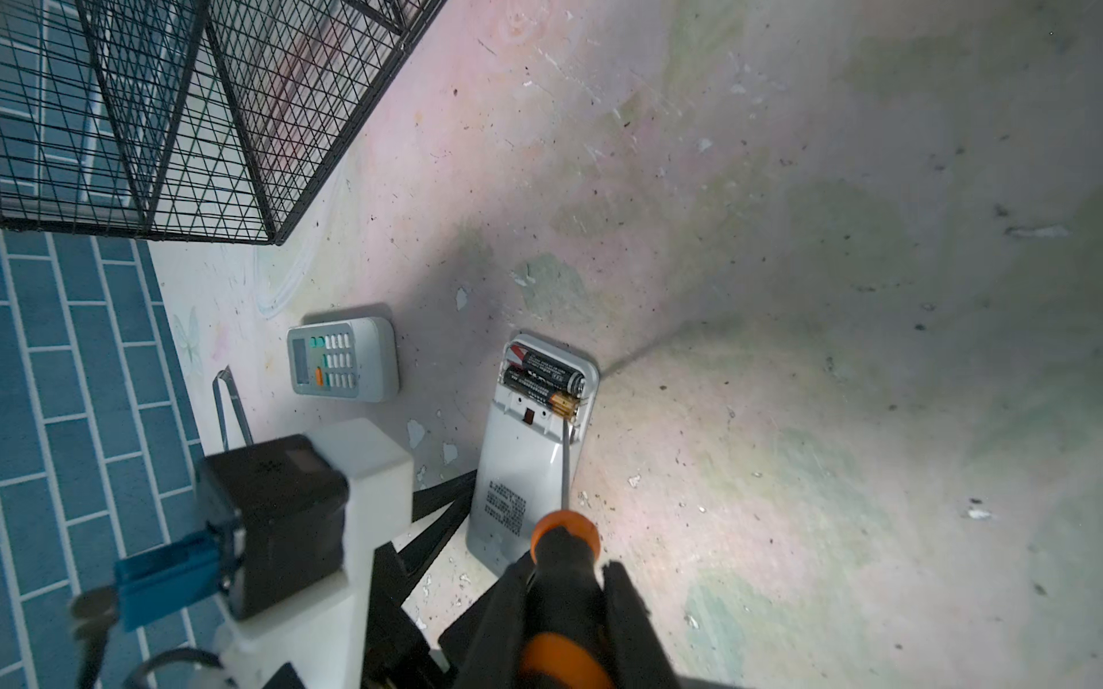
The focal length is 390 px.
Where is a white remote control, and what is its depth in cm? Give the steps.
Pixel: (342, 357)
Opposite edges: (338, 321), (346, 398)
Span in the image = √((346 − 338)² + (398 − 321)²) = 77 px
Physical span ≈ 5.3 cm
Depth = focal length × physical span ÷ span in the image = 390 × 5.3 ÷ 77 = 26.8 cm
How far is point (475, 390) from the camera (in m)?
0.234
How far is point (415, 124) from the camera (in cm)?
23.7
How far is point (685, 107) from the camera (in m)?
0.153
